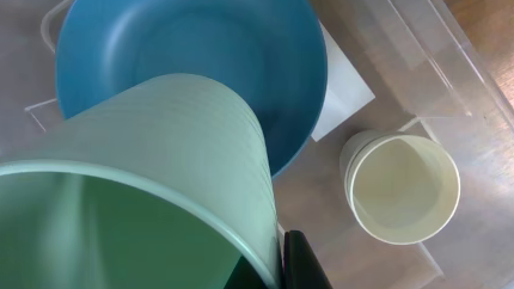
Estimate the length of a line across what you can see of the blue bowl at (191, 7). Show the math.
True size: about 20.0 cm
Opposite edges: (71, 8), (325, 78)
Size in the image = sqrt((325 - 71)^2 + (78 - 8)^2) = 263 px
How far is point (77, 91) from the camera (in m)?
0.31
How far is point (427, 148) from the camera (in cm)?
28.8
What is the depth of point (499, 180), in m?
0.39
